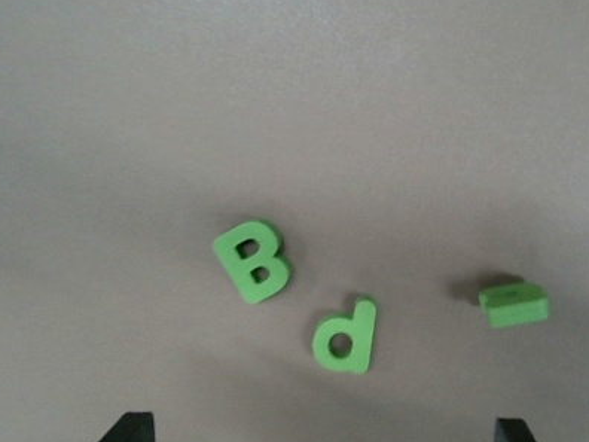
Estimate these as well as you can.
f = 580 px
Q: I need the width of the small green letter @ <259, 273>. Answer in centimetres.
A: ~2.4 cm
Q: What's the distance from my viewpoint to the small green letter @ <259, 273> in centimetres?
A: ~24.2 cm
